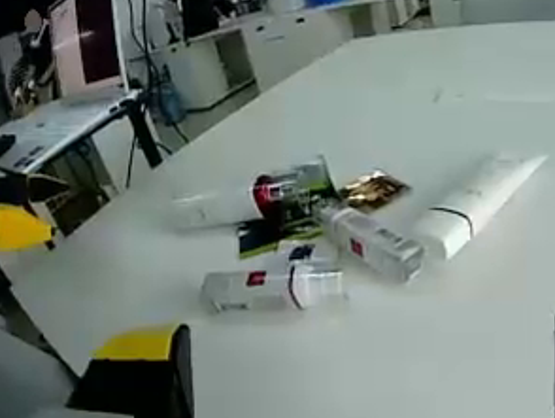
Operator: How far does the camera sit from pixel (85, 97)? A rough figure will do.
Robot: ~0.75 m
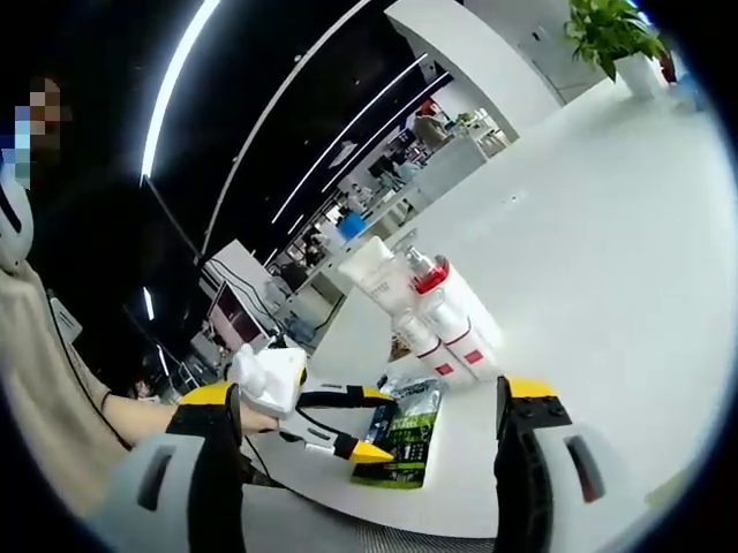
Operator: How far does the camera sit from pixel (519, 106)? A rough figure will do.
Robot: ~1.65 m
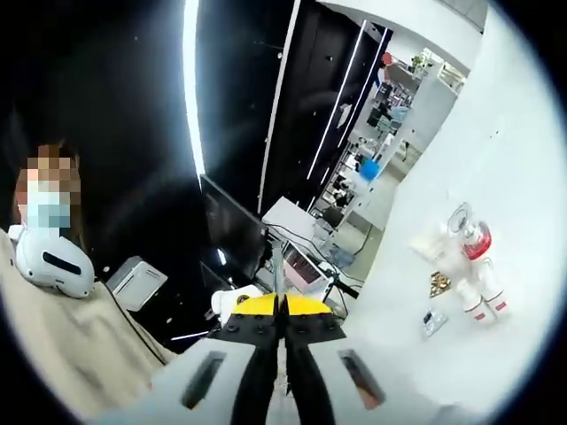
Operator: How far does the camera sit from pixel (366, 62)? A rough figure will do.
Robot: ~3.40 m
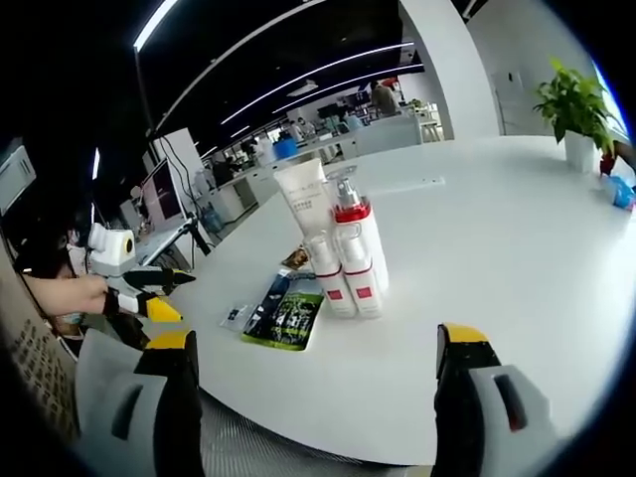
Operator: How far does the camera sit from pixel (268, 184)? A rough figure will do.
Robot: ~2.90 m
